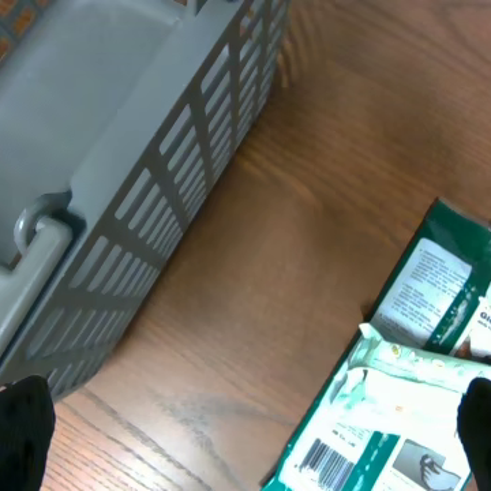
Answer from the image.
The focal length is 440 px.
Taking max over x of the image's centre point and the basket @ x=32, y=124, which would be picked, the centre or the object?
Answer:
the centre
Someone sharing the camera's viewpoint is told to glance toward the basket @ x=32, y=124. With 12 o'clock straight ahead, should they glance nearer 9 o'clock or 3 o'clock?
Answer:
9 o'clock
